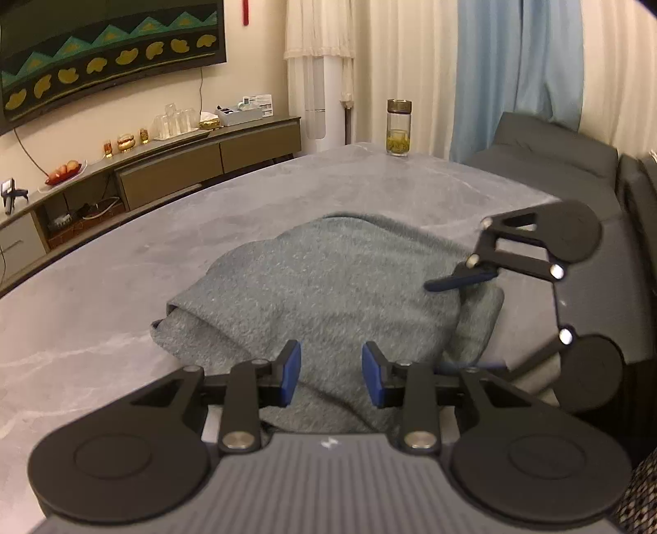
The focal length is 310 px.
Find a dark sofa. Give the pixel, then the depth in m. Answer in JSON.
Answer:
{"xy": [566, 172], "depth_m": 0.947}

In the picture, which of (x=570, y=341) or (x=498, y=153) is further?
(x=498, y=153)

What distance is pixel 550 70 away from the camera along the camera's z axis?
1.004 meters

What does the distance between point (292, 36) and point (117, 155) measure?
1301 millimetres

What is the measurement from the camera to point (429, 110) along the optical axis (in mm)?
1699

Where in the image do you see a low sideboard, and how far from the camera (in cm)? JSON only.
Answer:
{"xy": [164, 164], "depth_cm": 130.9}

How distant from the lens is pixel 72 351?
0.245 metres

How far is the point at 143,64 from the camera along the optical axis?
3.727 ft

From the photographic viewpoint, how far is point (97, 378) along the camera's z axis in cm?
22.3

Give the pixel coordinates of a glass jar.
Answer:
[398, 127]

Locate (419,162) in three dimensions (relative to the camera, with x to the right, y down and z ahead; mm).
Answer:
(224, -298, 712)

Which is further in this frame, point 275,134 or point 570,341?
point 275,134

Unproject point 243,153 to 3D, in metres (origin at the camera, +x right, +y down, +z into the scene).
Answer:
(-0.495, -0.730, 1.617)

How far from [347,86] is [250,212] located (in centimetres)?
180.9

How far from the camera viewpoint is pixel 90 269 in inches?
14.49

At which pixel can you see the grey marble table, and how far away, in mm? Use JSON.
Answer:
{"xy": [123, 320], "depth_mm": 288}

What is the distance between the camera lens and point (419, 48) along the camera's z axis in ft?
4.908

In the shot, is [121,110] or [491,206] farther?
[121,110]

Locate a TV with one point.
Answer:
(102,53)

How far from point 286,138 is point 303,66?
517mm

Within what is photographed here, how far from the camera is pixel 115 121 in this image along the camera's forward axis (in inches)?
49.44

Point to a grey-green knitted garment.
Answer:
(328, 287)

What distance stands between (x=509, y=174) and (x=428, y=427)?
44.07 inches
